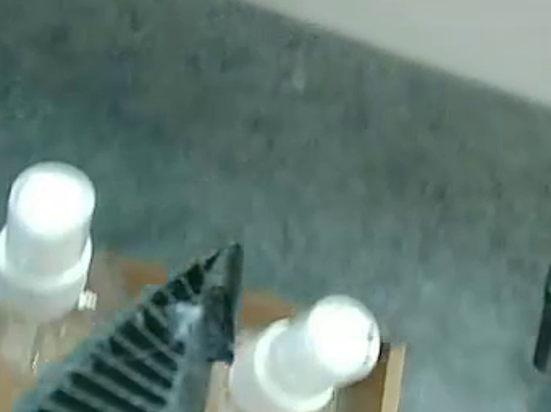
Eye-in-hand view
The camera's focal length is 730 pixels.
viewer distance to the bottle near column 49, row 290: 17.8 cm
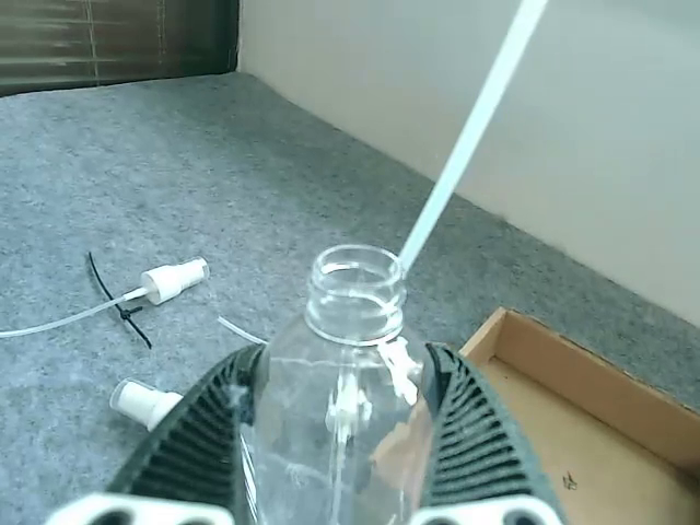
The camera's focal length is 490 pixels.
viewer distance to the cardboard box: 30.1 cm
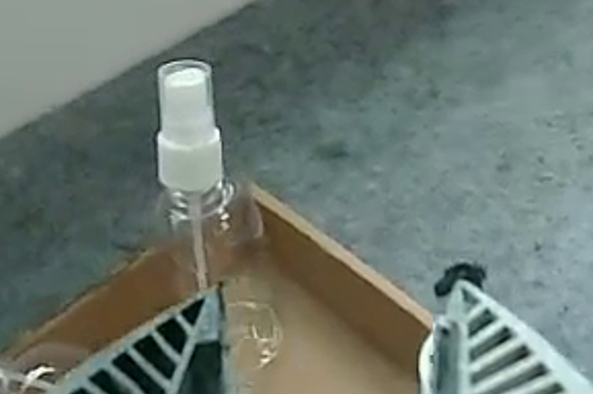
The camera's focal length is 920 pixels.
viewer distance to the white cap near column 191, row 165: 31.8 cm
